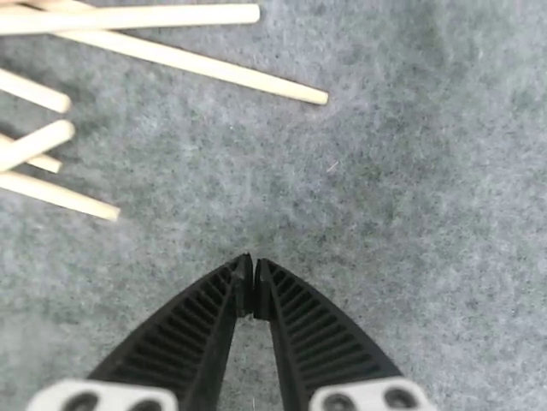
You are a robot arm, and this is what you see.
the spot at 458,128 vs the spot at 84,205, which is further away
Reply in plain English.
Of the spot at 458,128 and the spot at 84,205, the more remote from the camera is the spot at 458,128.
